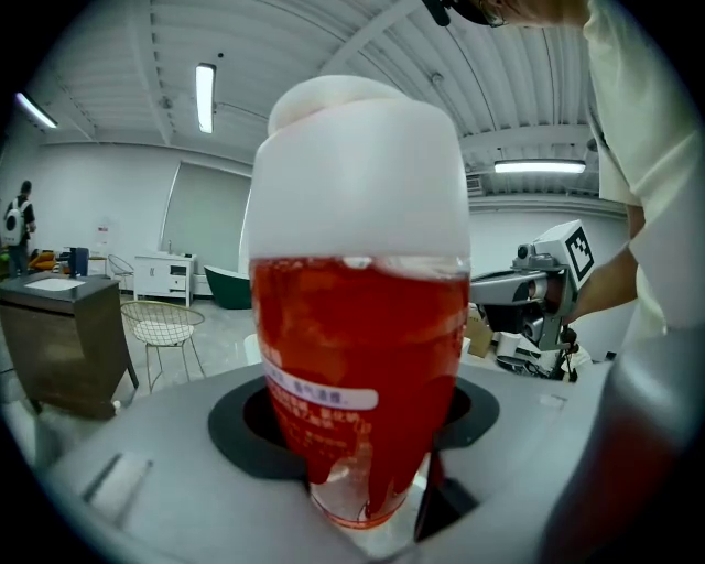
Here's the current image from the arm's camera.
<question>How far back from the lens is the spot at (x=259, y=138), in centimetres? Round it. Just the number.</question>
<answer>194</answer>
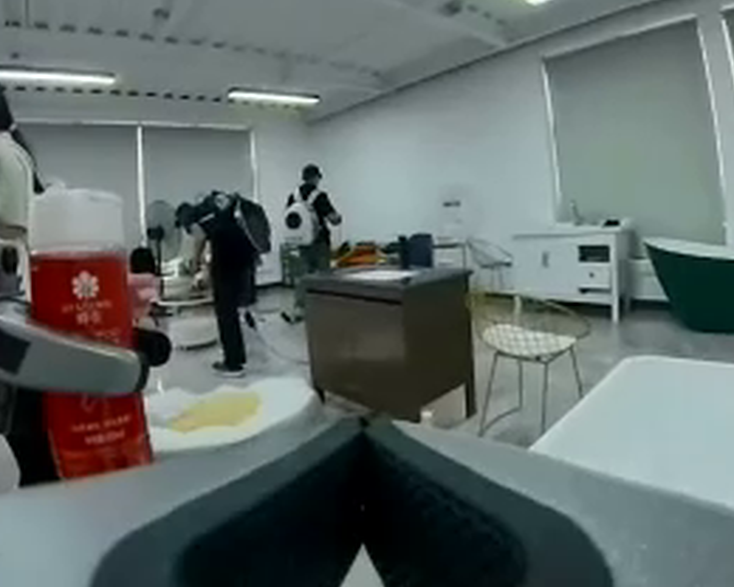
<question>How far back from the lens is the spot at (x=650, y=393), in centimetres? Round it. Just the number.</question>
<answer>110</answer>
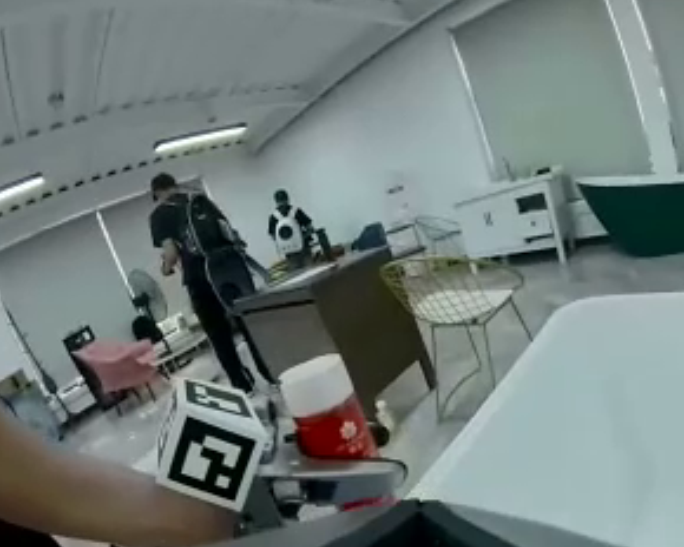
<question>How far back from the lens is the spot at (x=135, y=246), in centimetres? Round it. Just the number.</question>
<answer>515</answer>
